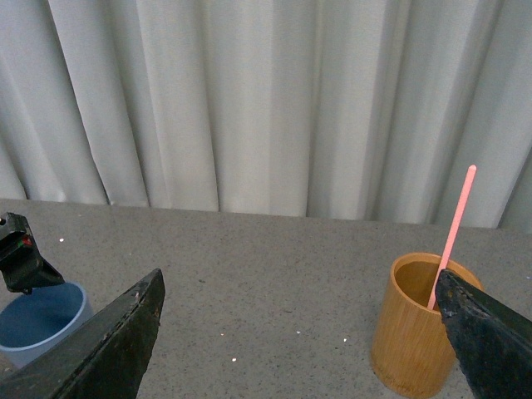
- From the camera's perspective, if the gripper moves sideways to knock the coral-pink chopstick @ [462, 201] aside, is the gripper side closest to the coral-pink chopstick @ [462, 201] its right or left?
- right
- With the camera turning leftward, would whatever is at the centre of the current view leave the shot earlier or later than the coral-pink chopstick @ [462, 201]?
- later
